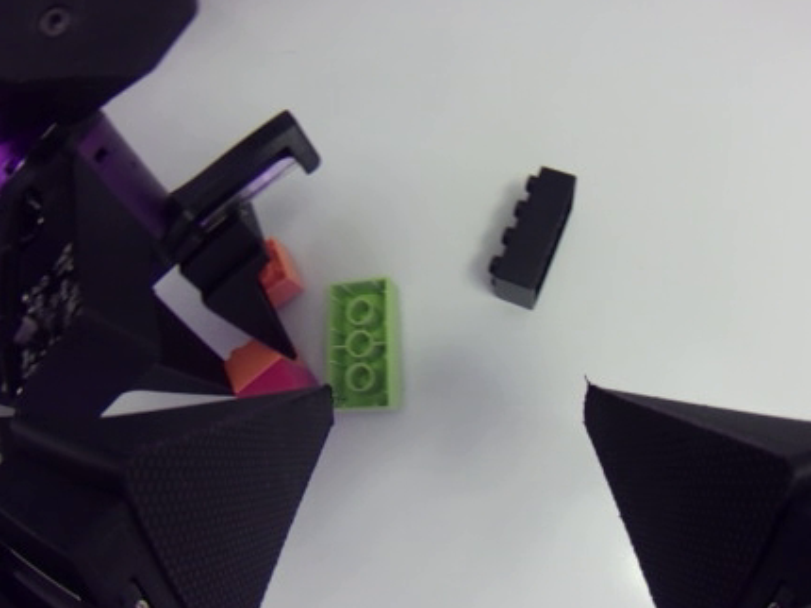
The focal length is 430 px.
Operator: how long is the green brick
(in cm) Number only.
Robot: 6.3
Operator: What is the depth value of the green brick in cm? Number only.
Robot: 20.8
